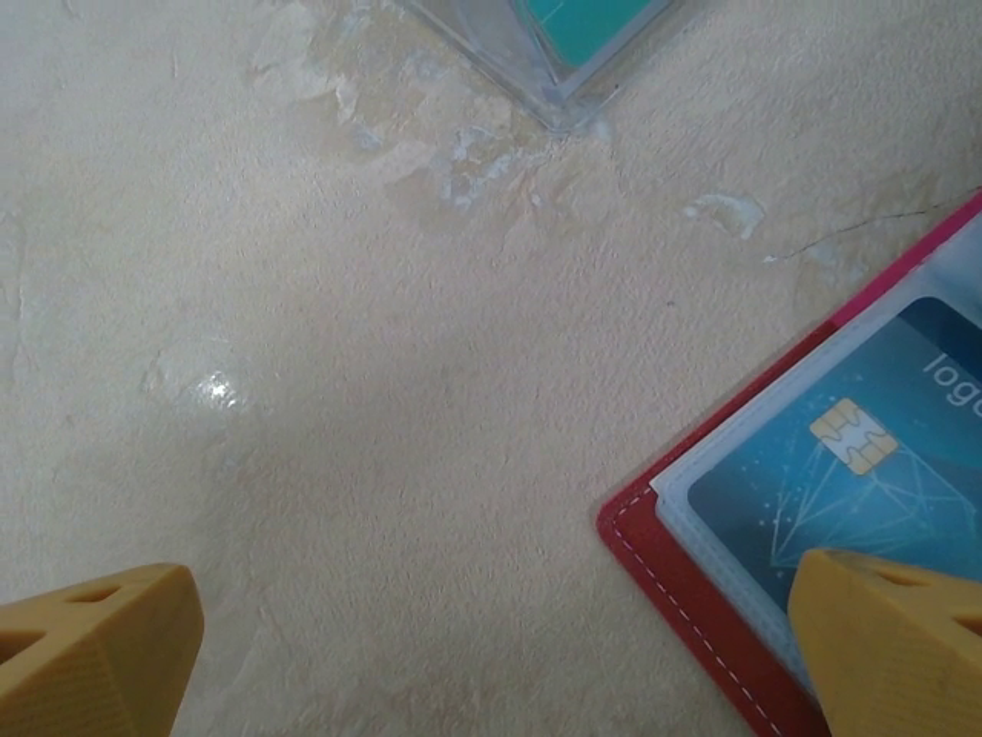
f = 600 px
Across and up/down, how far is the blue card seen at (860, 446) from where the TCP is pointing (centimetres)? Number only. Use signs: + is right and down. [6.1, -1.7]
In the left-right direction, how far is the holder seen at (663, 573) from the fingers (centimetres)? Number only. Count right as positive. 3.1
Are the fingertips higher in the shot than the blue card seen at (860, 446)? no
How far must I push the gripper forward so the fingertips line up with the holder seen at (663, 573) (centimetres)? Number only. 1.1
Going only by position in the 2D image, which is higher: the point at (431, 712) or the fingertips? the fingertips
